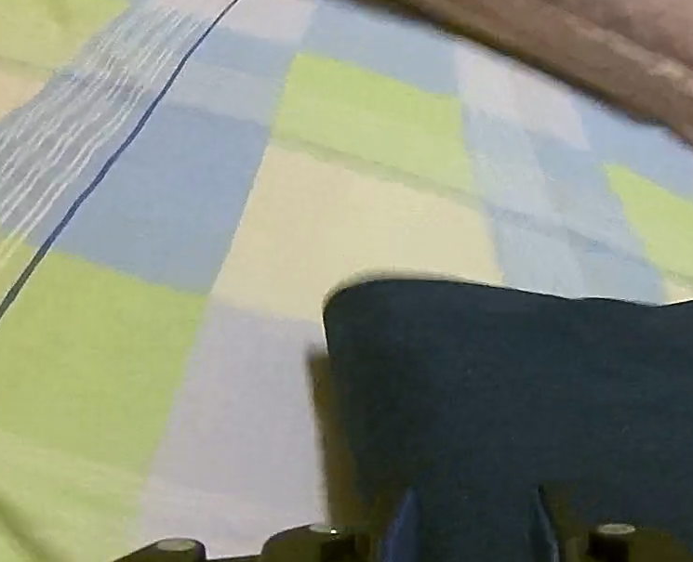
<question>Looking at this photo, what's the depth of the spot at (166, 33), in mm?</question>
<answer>roughly 503 mm</answer>
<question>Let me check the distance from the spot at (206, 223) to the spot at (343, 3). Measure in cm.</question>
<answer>roughly 43.5 cm</answer>
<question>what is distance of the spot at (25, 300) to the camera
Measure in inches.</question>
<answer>roughly 10.0 in</answer>
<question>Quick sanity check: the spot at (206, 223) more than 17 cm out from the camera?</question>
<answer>yes</answer>
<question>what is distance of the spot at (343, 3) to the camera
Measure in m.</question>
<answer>roughly 0.682 m</answer>
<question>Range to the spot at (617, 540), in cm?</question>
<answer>roughly 9.1 cm</answer>
